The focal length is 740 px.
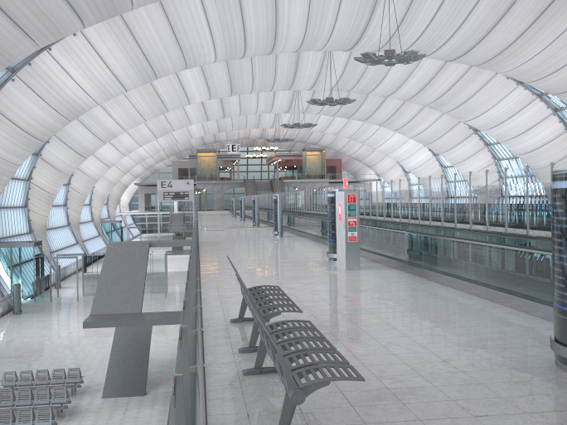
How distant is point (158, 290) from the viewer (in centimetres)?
5116

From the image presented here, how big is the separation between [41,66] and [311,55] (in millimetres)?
25880

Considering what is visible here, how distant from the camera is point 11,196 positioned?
57011 millimetres

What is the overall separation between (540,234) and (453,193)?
4608mm

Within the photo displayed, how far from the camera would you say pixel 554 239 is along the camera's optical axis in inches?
273

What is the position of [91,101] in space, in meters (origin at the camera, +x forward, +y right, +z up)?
(46.46, -12.04, 6.98)

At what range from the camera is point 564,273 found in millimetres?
6719

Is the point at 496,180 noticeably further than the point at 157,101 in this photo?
No

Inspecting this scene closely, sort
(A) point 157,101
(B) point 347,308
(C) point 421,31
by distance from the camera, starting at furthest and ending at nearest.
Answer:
(A) point 157,101, (C) point 421,31, (B) point 347,308

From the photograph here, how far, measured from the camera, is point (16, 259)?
50081 millimetres

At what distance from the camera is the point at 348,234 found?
16879 millimetres

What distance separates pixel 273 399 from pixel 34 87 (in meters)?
39.7

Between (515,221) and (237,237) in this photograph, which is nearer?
(515,221)

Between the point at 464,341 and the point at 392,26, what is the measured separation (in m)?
40.2

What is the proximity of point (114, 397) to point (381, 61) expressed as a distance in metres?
24.2

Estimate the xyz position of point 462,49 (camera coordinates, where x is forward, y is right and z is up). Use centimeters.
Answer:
(4860, 1194, 1091)

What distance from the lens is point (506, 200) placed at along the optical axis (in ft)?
47.8

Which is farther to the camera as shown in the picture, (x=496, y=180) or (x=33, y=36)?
(x=33, y=36)

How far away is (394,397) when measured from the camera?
240 inches

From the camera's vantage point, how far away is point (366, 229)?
66.4 ft

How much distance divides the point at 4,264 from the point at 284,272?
3838 centimetres

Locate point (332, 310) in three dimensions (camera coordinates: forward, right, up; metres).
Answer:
(10.90, 0.73, -1.45)

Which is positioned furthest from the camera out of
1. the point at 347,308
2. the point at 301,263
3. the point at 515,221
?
the point at 301,263
